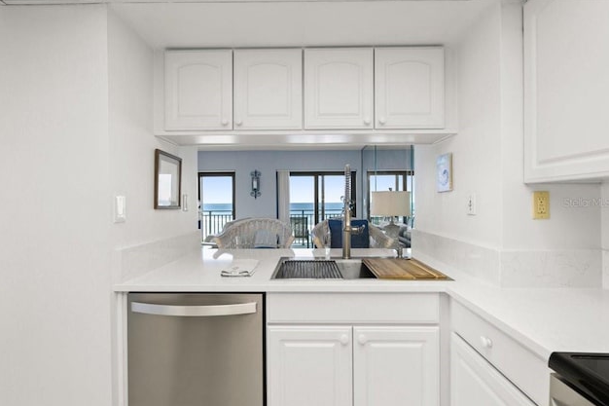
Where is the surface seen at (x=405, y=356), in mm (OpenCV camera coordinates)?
(436, 666, 1550)

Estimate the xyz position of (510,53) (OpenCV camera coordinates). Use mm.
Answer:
(884, -644, 1538)

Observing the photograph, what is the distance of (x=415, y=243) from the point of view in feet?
8.13

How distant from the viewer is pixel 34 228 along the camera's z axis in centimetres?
153

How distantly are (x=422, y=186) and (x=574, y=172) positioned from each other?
4.02 ft

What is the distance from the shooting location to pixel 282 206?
7946 millimetres

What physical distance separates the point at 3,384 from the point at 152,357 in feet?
2.08

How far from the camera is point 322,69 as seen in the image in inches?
75.8

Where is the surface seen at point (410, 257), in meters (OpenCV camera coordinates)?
(0.66, 0.34, 2.23)

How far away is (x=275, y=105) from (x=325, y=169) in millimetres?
6056

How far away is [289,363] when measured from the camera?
5.09 feet

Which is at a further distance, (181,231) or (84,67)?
(181,231)

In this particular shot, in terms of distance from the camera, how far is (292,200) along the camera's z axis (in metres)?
8.08

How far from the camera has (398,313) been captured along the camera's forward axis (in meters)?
1.57

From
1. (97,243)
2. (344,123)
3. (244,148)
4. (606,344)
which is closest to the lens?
(606,344)

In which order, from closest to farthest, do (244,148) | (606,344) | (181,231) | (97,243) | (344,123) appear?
(606,344) < (97,243) < (344,123) < (181,231) < (244,148)

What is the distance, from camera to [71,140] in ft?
5.02

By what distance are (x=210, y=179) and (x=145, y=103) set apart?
6.37 meters

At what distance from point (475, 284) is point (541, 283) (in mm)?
265

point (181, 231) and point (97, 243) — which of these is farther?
point (181, 231)

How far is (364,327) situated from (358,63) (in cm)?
134

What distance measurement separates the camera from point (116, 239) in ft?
5.14

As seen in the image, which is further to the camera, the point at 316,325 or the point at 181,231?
the point at 181,231
